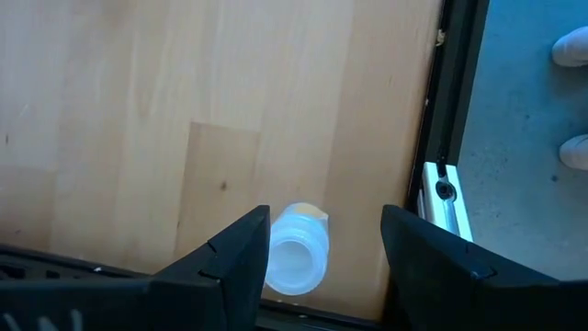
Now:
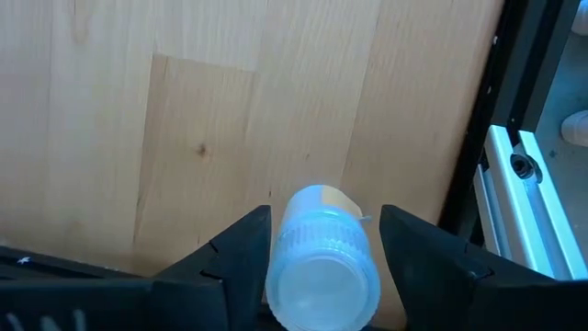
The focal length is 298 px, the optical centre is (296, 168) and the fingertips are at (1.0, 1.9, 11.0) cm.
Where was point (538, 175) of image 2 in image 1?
[455, 196]
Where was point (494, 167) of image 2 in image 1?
[426, 191]
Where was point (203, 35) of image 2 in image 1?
[224, 109]
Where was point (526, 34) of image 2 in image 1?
[443, 97]
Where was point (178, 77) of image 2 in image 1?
[207, 137]
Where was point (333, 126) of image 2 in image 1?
[314, 166]
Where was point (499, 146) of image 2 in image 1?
[429, 177]
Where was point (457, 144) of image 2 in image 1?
[406, 174]
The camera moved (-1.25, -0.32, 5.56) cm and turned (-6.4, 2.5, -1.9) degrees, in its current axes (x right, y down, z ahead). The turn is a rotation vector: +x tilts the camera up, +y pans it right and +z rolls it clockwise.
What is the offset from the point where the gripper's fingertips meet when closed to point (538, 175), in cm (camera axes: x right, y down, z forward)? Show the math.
Same point in image 1: (455, 196)
Lens distortion: small
With the camera's turn undone = (455, 196) rotated by (6.4, -2.5, 1.9) degrees = (437, 167)
Parallax in x = 437 − 538 = -101 px
Pixels from centre = 437 − 296 = 141 px
Depth = (focal length × move right − pixels from centre × move ahead) ÷ parallax = (298 × (-1.25) − 141 × 5.56) ÷ (-101) = (-372.5 − 783.96) ÷ (-101) = -1156.46 ÷ (-101) = 11.5 cm
Right of the camera ≈ 9.5 cm
Down from the camera ≈ 0.3 cm
From the fingertips = (right, down, depth) − fingertips = (9.5, 0.3, 11.5) − (1.0, 1.9, 11.0) = (8.5, -1.6, 0.5) cm
Would closing now pinch that exact spot? no
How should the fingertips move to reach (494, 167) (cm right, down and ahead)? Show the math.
Same point in image 1: (426, 191)
Lens distortion: small
With the camera's turn undone = (426, 191) rotated by (6.4, -2.5, 1.9) degrees = (410, 162)
Parallax in x = 410 − 494 = -84 px
Pixels from centre = 410 − 296 = 114 px
Depth = (focal length × move right − pixels from centre × move ahead) ÷ parallax = (298 × (-1.25) − 114 × 5.56) ÷ (-84) = (-372.5 − 633.84) ÷ (-84) = -1006.34 ÷ (-84) = 12.0 cm
Right of the camera = (x − centre x) × depth ÷ focal length = (494 − 296) × 12.0 ÷ 298 = 8.0 cm
Down from the camera = (y − centre y) × depth ÷ focal length = (167 − 168) × 12.0 ÷ 298 = 0.0 cm
From the fingertips = (right, down, depth) − fingertips = (8.0, 0.0, 12.0) − (1.0, 1.9, 11.0) = (7.0, -1.9, 1.0) cm
Would closing now pinch that exact spot? no
